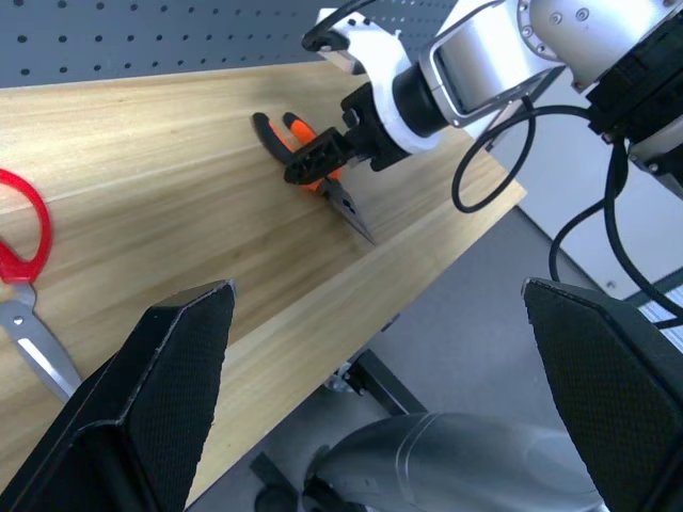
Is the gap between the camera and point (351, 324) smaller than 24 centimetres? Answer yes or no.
no
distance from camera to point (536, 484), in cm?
roughly 28.6 centimetres
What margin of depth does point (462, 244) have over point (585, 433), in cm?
roughly 36.4 centimetres
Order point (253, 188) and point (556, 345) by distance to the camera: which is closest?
point (556, 345)
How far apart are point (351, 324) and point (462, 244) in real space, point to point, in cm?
roughly 18.4 centimetres
